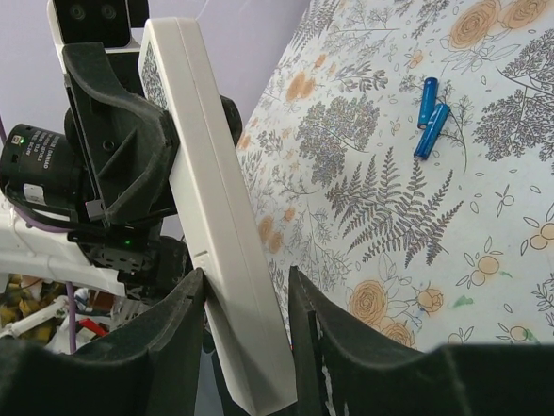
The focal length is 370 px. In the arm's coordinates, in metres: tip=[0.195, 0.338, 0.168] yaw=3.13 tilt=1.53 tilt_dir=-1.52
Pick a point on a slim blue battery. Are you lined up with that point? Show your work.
Slim blue battery: pixel (431, 84)
Where the gripper would land if lowered straight down: (249, 278)
Offset right in the picture ≈ 0.043 m
Offset up in the picture ≈ 0.200 m
Picture right, in the arm's axes = (cos(yaw), sin(yaw)) = (cos(3.13), sin(3.13)) = (-1.000, 0.012)
Picture up, in the arm's axes = (-sin(yaw), cos(yaw)) = (-0.012, -1.000)
Move = offset right × picture right + offset up × picture up = 0.043 × (-1.000, 0.012) + 0.200 × (-0.012, -1.000) = (-0.045, -0.199) m
New position = tip + move = (0.195, 0.338) + (-0.045, -0.199) = (0.150, 0.139) m
Distance to move = √((-0.045)² + (-0.199)²) = 0.204 m
Lined up (within 0.02 m)? 0.204 ≥ 0.02, so no
